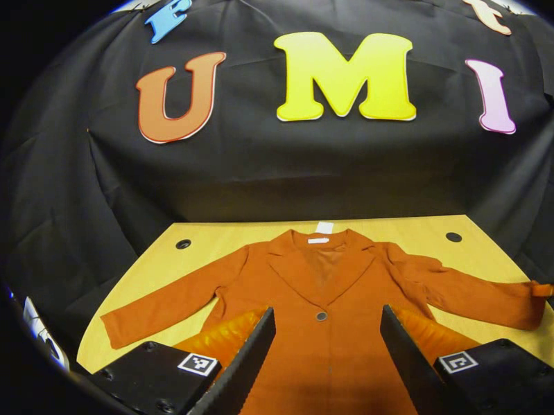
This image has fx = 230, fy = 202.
which is deeper the yellow wooden table seen at (401, 232) or the rust-orange jacket seen at (326, 339) the yellow wooden table
Can you see whether the spot at pixel (410, 163) or the spot at pixel (430, 266) is farther from the camera? the spot at pixel (410, 163)
what is distance between the yellow wooden table seen at (401, 232) and the rust-orange jacket seen at (326, 339)
Roughly is fine. 0.43 meters
what is distance between the spot at pixel (410, 163) and the spot at pixel (322, 90)
Roughly is fine. 0.33 meters
Find the distance between the spot at pixel (322, 90) and the camera. Roughly is fine. 0.47 meters
Range to the spot at pixel (285, 321)? Roughly is fine. 0.35 meters
distance from camera to the spot at pixel (254, 213)? Roughly is fine. 0.71 meters
